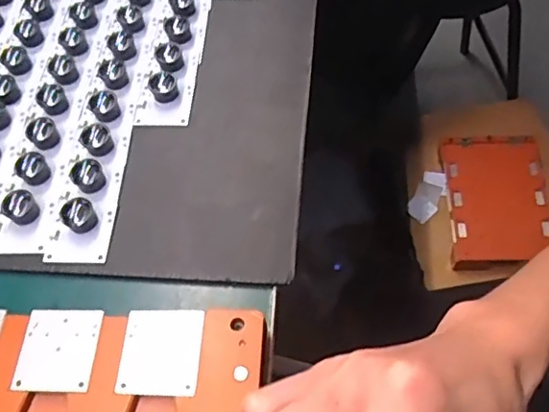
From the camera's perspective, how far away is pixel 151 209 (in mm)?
408

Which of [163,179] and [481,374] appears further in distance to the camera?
[163,179]

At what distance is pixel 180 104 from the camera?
453mm

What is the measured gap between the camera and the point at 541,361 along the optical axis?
0.864ft

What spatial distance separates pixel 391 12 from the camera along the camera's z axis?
1.016 m

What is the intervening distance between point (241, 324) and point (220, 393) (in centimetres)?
4.0

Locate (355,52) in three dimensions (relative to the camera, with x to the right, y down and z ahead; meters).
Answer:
(0.159, -0.300, 1.116)

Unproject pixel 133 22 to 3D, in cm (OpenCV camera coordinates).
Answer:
(-12.2, -15.9, 49.9)

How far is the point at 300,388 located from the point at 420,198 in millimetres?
841

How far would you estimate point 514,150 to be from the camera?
1.018m

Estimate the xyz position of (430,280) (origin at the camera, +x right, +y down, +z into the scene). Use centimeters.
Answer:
(25.6, 12.3, 93.4)

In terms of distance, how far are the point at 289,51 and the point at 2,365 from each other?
1.043ft

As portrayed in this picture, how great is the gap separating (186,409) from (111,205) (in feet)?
0.545

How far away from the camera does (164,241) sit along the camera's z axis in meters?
0.394

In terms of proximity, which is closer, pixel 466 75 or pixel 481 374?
pixel 481 374

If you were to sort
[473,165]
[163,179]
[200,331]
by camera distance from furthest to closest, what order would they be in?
1. [473,165]
2. [163,179]
3. [200,331]

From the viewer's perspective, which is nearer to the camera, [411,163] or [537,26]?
[411,163]

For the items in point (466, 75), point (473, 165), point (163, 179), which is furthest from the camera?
point (466, 75)

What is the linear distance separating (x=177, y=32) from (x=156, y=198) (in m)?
0.159

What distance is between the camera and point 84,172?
40.5 cm

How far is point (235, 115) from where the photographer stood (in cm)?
45.0

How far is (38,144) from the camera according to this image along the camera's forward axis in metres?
0.438

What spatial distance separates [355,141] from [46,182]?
75.8 centimetres
